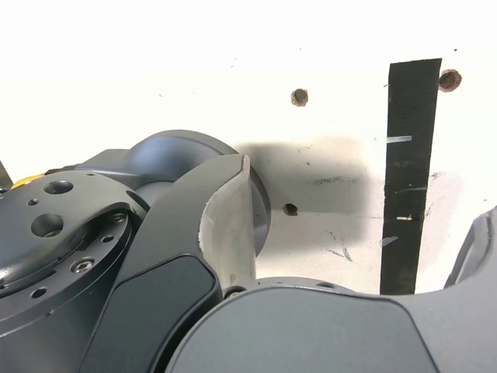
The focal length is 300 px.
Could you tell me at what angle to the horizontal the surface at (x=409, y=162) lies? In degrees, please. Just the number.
1
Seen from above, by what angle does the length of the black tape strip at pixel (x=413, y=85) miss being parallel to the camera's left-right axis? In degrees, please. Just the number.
80
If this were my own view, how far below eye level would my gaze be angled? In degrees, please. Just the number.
57
